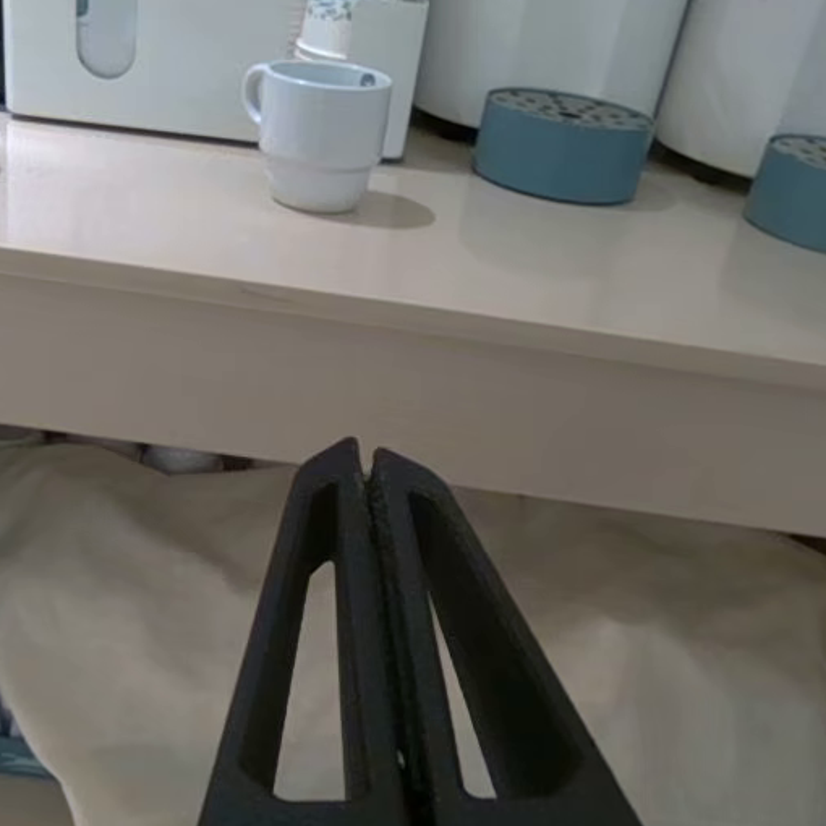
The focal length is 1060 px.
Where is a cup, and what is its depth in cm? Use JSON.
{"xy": [313, 97], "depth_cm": 59.4}
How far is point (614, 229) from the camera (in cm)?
68.8
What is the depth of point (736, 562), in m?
0.862
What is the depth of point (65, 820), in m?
0.848
